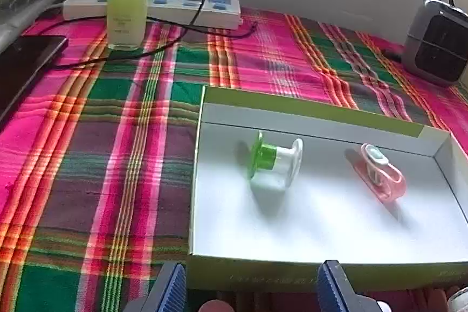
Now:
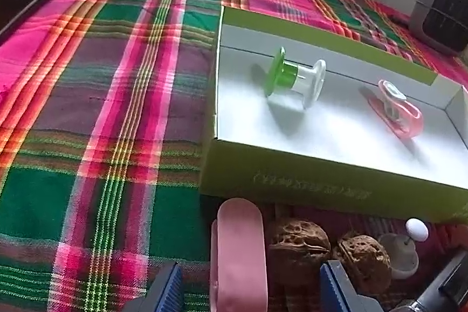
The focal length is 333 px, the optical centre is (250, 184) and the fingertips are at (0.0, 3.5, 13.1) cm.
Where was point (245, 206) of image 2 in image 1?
[220, 307]
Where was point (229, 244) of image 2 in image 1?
out of view
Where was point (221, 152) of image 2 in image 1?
[198, 263]
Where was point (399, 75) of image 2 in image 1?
[385, 132]
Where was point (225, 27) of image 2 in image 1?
[207, 107]
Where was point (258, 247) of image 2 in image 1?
out of view
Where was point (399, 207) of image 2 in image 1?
[372, 285]
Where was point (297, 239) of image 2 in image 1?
out of view
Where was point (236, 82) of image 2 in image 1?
[220, 165]
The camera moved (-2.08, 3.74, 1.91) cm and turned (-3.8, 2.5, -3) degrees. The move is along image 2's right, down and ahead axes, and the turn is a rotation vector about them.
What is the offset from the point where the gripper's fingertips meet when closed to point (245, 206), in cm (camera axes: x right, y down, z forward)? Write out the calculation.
Match in image 1: (220, 307)
Lens distortion: too large to triangulate
Depth ≈ 12.9 cm
Right of the camera = (x − centre x) × depth / focal length = (245 − 250) × 12.9 / 333 = -0.2 cm
Down from the camera = (y − centre y) × depth / focal length = (206 − 184) × 12.9 / 333 = 0.9 cm
Offset = (right, down, depth) − fingertips = (-0.2, 0.9, 12.9) − (0.0, 3.5, 13.1) = (-0.2, -2.6, -0.2) cm
Between the fingers? no
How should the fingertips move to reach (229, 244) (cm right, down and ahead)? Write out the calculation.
Match in image 1: out of view, so can't triangulate
Depth ≈ 11.8 cm
Right of the camera = (x − centre x) × depth / focal length = (229 − 250) × 11.8 / 333 = -0.7 cm
Down from the camera = (y − centre y) × depth / focal length = (244 − 184) × 11.8 / 333 = 2.1 cm
Offset = (right, down, depth) − fingertips = (-0.7, 2.1, 11.8) − (0.0, 3.5, 13.1) = (-0.7, -1.4, -1.3) cm
Between the fingers? maybe
